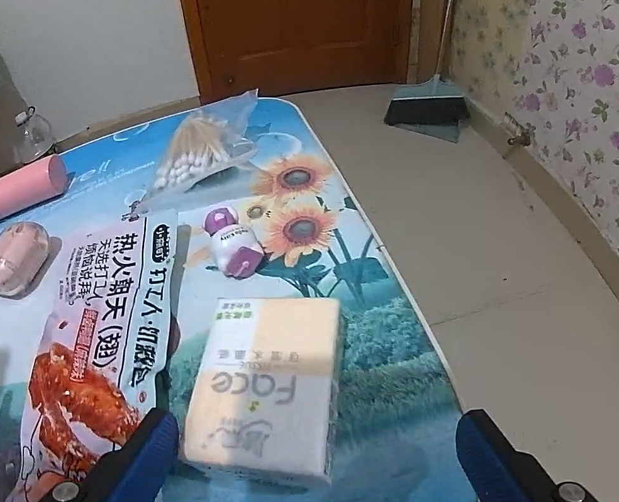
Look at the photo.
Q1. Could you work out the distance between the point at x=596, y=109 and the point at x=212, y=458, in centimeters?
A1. 111.3 cm

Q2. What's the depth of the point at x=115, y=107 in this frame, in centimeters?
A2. 136.9 cm

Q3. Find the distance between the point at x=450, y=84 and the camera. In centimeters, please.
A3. 127.4 cm

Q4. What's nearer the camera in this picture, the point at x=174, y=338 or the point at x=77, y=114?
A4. the point at x=174, y=338

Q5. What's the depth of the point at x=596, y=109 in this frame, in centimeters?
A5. 75.5 cm

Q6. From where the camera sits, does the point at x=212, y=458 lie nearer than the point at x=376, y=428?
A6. yes

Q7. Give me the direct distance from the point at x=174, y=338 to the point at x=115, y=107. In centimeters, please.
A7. 156.2 cm

